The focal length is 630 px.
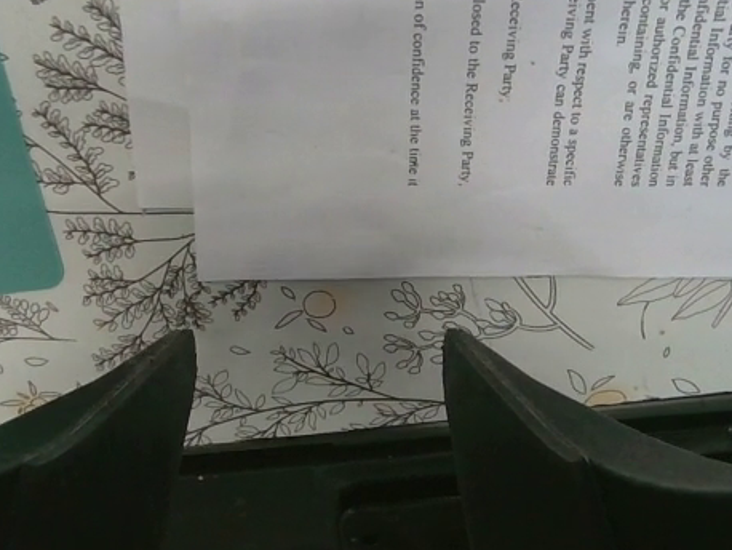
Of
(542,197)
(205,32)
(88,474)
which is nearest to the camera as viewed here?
(88,474)

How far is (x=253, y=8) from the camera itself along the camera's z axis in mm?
142

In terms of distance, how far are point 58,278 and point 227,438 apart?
71 millimetres

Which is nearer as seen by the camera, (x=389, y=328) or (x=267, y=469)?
(x=389, y=328)

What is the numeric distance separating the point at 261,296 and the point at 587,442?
0.355 ft

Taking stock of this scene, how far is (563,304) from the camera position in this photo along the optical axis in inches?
7.09

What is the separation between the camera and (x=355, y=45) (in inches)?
5.76

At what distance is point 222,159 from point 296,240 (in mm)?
29

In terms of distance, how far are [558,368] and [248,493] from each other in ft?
0.350

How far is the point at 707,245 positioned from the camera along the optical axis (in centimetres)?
17.3

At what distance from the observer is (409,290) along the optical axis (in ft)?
0.577

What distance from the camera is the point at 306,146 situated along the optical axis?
0.156 metres

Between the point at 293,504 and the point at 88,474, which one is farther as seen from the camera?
the point at 293,504

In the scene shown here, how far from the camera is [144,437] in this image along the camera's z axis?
0.342 feet

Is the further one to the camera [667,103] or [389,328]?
[389,328]

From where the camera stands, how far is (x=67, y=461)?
7.3 cm

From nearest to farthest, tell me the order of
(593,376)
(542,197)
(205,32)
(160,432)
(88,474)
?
(88,474), (160,432), (205,32), (542,197), (593,376)

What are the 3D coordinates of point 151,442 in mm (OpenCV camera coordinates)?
(-38, 29, 107)

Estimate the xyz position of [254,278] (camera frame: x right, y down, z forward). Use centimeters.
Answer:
(-3.1, 0.1, 17.1)

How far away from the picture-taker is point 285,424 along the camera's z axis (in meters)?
0.194

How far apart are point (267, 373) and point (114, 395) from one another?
3.54 inches

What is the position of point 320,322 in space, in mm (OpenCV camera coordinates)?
(-13, 13, 179)

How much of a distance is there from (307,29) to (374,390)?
0.104 metres
